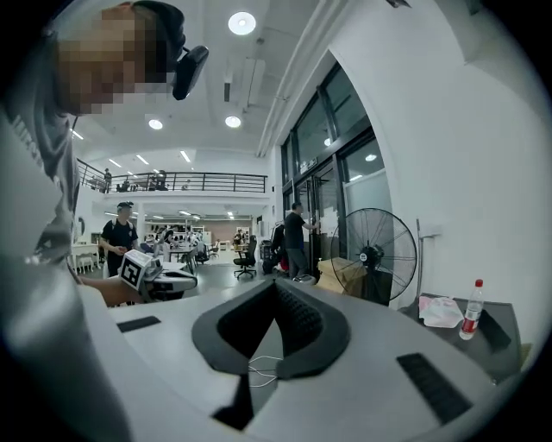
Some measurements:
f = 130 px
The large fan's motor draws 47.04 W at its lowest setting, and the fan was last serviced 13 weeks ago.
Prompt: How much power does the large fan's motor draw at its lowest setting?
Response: 47.04 W

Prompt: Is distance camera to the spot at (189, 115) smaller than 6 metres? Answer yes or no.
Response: Yes.

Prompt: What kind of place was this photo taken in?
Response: It was taken indoors, in a large open workspace with high white walls and an upper level with a railing.

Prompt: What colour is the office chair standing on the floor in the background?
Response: The office chair is black.

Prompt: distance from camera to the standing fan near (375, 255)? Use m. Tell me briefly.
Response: From the viewpoint of this photo, the standing fan near (375, 255) is 0.89 metres away.

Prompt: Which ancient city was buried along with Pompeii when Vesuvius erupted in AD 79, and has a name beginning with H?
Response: Herculaneum

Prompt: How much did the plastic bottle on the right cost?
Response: The photo doesn't show what the bottle cost, so I can't tell.

